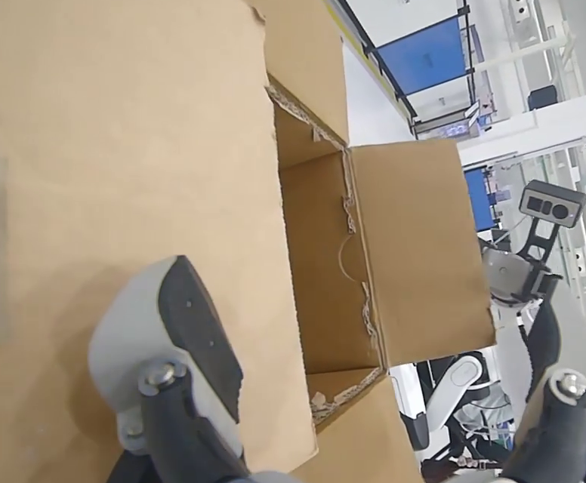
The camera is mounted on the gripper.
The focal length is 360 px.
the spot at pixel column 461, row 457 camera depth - 2.07 m.
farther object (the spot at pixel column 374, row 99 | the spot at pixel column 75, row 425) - The spot at pixel column 374, row 99.
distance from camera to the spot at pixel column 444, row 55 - 3.79 m.
